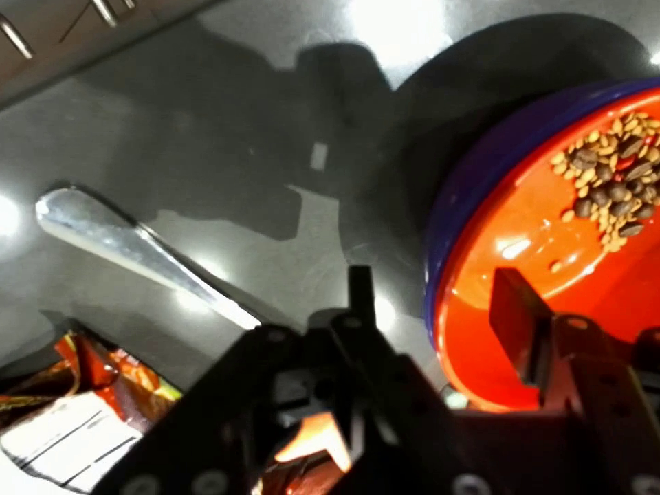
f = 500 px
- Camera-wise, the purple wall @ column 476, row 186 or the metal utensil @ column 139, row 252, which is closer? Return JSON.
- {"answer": "purple wall"}
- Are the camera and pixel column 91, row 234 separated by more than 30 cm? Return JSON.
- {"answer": false}
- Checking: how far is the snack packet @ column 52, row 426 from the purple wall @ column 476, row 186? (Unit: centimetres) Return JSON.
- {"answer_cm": 17.7}
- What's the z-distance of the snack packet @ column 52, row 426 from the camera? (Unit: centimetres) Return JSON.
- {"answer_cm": 19.3}
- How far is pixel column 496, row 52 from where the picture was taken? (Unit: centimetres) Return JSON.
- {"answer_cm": 17.7}
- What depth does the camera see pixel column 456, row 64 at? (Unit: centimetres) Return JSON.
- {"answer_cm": 17.6}
